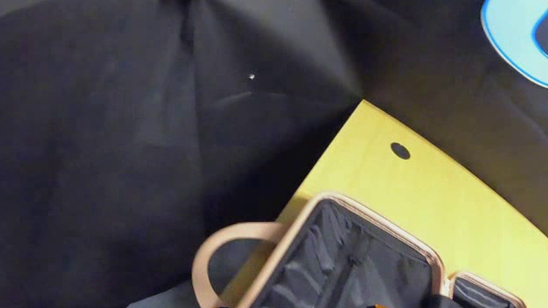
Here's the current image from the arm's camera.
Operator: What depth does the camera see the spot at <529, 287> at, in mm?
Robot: 398 millimetres.
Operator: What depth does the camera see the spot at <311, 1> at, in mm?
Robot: 488 millimetres.
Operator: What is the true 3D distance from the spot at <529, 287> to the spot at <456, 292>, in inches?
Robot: 14.8 inches.
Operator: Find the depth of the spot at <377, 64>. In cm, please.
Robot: 56.7 centimetres.
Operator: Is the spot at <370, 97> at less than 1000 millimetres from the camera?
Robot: Yes.
